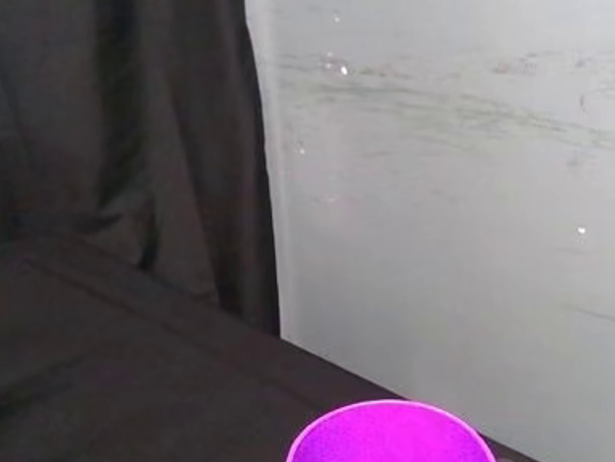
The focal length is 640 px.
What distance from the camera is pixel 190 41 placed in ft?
2.771

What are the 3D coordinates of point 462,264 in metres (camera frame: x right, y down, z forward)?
(0.186, 0.041, 0.746)

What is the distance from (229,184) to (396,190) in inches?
9.72

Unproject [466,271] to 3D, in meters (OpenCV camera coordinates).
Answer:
(0.189, 0.048, 0.745)

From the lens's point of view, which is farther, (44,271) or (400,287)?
(400,287)

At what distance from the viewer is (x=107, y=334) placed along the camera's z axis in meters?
0.587

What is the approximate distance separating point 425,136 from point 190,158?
0.334 m

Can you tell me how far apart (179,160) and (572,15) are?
0.526 m

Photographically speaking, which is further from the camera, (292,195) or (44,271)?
(292,195)

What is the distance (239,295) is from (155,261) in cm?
13.1

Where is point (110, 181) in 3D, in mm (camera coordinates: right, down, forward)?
(-259, -64, 865)

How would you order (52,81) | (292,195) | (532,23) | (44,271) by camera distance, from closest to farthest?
(532,23), (44,271), (52,81), (292,195)

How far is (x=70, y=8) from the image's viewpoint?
0.780 meters

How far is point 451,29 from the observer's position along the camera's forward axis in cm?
67.6

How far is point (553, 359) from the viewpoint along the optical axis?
2.268 ft

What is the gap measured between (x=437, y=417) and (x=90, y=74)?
74.6 centimetres

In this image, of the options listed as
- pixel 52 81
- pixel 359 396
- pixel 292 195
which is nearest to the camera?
pixel 359 396

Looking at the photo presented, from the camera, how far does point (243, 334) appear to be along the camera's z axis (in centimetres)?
56.9

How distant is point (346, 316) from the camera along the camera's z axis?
926mm

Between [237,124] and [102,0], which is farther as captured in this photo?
[237,124]

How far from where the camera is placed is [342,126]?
0.824 metres

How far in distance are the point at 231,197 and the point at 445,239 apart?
31.7cm

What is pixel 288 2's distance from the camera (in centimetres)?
83.1
